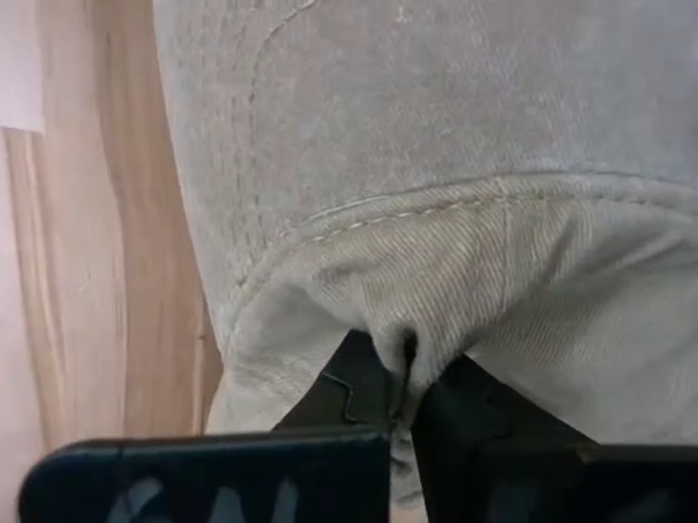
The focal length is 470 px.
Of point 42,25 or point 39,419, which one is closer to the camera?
point 42,25

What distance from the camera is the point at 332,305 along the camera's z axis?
94 millimetres

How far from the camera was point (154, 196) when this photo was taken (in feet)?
0.49

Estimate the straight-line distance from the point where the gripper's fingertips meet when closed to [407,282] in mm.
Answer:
28

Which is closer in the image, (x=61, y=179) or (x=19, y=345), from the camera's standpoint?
(x=61, y=179)

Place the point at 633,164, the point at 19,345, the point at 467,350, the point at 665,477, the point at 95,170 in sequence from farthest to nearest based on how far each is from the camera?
the point at 19,345 > the point at 95,170 > the point at 633,164 > the point at 467,350 > the point at 665,477

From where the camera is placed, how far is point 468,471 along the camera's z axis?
0.198ft

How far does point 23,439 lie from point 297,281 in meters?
0.15

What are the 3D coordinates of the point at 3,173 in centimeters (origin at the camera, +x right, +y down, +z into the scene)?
(-10.1, -2.6, 14.2)

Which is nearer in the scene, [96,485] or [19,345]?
[96,485]

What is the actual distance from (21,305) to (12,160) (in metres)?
0.05

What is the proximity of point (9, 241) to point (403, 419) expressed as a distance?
0.446 feet

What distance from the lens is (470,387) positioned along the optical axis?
0.07 m

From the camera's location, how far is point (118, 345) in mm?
168

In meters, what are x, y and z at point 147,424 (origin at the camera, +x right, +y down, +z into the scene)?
(-0.077, 0.063, 0.182)

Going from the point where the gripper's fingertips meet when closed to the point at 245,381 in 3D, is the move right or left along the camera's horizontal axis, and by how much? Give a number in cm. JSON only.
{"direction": "left", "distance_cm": 4.0}

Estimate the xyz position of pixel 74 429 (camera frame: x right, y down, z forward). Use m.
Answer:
(-0.103, 0.064, 0.181)

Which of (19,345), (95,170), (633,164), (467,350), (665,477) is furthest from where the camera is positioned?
(19,345)

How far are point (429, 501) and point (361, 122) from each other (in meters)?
0.07

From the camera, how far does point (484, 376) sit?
76mm

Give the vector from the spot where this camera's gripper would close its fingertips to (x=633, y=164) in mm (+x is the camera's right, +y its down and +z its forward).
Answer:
(55, -44, 4)

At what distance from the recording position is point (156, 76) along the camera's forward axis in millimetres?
134

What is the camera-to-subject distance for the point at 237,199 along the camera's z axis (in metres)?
0.12

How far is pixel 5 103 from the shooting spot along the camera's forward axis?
0.442 feet

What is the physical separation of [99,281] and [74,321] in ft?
0.06

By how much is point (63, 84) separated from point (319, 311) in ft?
0.33

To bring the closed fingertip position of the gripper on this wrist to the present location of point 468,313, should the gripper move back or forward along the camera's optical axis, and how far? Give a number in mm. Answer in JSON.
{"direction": "back", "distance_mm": 24}
